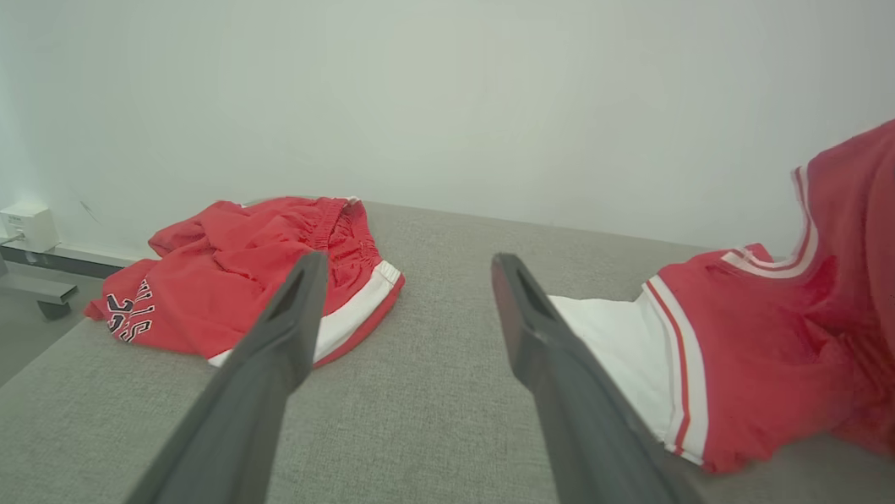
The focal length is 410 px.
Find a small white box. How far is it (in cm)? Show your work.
Location: (27, 216)
Endpoints: (24, 202), (35, 251)
Apparent span = √((35 - 24)² + (251 - 202)²) = 50 px
Real span ≈ 10.2 cm
Distance = focal length · real span / apparent span = 410 · 10.2 / 50 = 83.6 cm
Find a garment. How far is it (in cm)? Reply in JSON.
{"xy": [185, 301], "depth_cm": 29.1}
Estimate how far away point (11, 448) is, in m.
0.23
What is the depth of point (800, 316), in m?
0.26
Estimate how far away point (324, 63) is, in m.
0.64
